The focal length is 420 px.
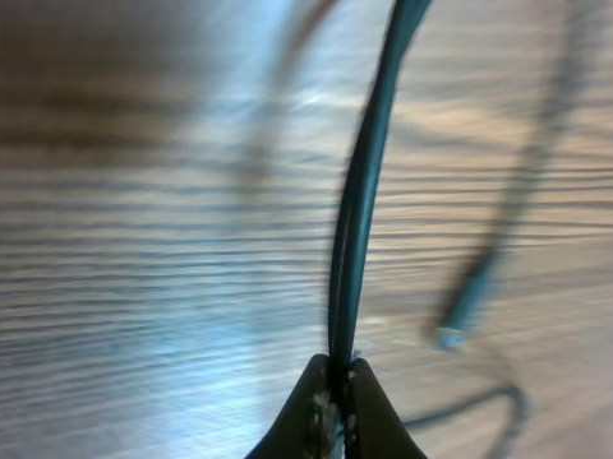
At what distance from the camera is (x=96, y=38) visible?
0.10m

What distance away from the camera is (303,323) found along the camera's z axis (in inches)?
5.83

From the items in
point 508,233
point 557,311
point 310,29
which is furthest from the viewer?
point 557,311

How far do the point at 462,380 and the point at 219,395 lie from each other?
11.2 centimetres

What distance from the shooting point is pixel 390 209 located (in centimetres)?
14.0

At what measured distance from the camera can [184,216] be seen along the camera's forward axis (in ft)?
0.40

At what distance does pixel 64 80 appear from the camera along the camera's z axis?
0.10 metres

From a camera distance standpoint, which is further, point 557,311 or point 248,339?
point 557,311

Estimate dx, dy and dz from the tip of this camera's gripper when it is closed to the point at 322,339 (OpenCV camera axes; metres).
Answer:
(-0.002, 0.007, 0.059)

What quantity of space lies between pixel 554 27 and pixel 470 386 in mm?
156

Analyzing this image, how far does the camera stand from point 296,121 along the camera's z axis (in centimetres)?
12.0

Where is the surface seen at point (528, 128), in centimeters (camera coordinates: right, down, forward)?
(8.0, -3.7, 14.3)

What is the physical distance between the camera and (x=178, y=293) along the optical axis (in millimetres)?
130

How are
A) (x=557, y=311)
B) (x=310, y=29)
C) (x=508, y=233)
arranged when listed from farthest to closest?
(x=557, y=311), (x=508, y=233), (x=310, y=29)

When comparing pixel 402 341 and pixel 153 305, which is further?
pixel 402 341

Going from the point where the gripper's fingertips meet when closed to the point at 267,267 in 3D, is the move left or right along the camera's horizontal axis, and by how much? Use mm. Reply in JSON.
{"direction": "left", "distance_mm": 20}

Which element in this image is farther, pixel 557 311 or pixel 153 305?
pixel 557 311

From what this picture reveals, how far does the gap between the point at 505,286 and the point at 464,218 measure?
4.4 centimetres

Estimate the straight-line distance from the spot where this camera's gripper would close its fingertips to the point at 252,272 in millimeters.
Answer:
51

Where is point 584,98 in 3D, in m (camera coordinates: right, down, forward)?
(0.104, -0.049, 0.145)

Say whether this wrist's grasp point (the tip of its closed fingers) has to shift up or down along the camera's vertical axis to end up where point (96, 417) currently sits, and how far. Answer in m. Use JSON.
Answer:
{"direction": "down", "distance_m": 0.027}

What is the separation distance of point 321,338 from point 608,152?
13.9 centimetres

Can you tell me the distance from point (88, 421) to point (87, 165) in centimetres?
8.4

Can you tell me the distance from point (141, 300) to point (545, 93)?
152 millimetres

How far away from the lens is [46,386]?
13.0cm

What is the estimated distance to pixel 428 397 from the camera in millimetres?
185

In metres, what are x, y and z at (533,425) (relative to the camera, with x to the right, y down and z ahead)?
(0.129, 0.112, 0.223)
